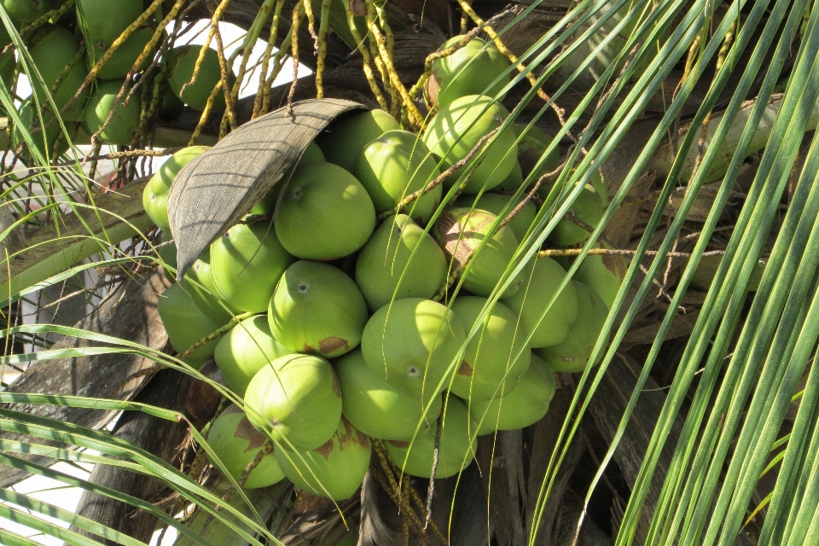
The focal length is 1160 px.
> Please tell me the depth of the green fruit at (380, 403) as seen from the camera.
2.04 m.
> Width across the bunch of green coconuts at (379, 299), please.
0.83 m.
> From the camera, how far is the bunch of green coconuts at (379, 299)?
2.06 m.
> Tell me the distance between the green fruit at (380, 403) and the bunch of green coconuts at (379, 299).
0.18 m.
